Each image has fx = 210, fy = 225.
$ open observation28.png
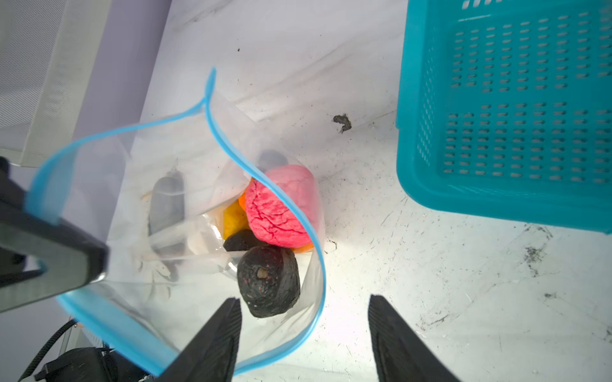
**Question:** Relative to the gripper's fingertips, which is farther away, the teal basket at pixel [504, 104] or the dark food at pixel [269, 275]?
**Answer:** The teal basket

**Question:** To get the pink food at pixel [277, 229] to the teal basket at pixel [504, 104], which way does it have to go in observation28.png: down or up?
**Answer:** Up

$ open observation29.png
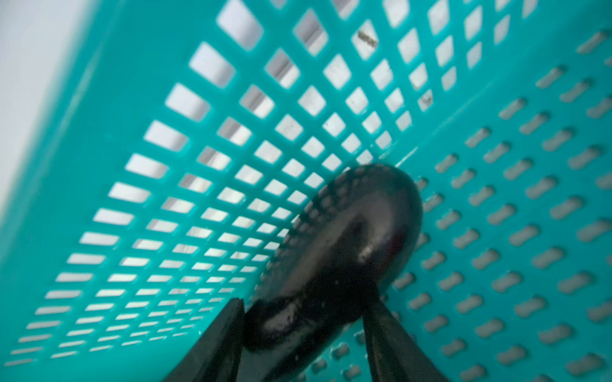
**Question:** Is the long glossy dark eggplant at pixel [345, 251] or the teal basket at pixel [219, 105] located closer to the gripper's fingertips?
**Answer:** The long glossy dark eggplant

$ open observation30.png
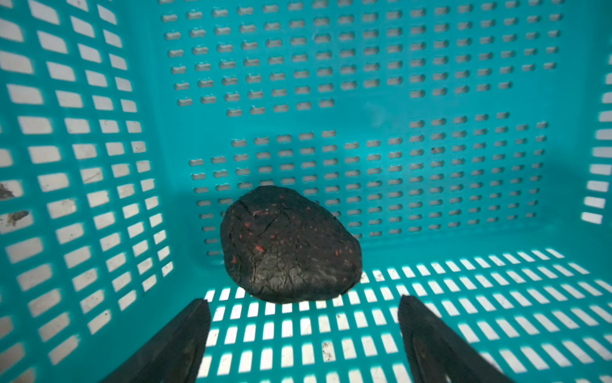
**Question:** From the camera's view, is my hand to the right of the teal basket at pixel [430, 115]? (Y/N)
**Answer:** N

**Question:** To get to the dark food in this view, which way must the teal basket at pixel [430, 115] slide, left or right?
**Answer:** Left

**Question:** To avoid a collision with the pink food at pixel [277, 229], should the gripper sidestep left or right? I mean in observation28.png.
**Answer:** Right

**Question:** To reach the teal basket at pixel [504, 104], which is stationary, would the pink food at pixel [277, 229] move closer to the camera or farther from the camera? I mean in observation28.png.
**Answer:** Farther

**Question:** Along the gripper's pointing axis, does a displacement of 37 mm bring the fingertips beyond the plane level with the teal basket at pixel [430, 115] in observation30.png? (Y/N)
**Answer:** N

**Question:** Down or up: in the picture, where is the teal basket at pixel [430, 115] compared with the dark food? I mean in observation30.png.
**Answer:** Up

